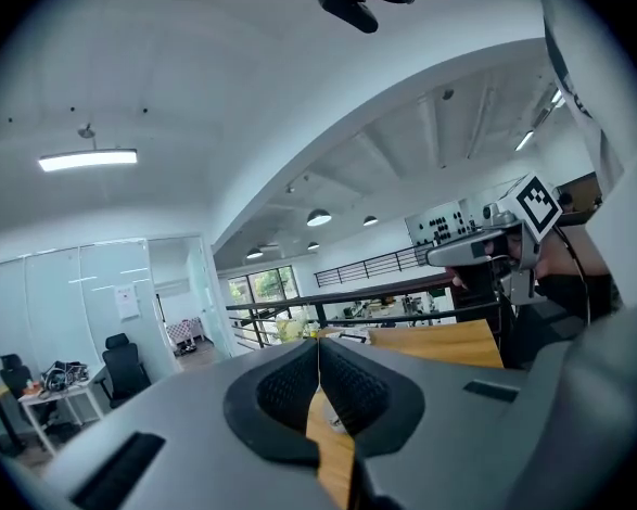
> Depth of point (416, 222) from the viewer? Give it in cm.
700.6
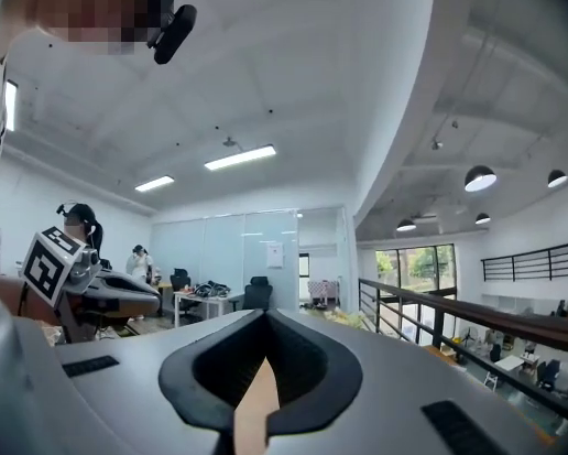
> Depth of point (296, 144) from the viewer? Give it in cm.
302.9
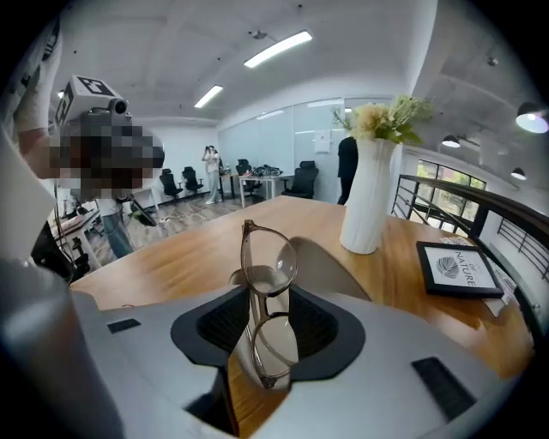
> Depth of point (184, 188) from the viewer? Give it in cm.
394.1
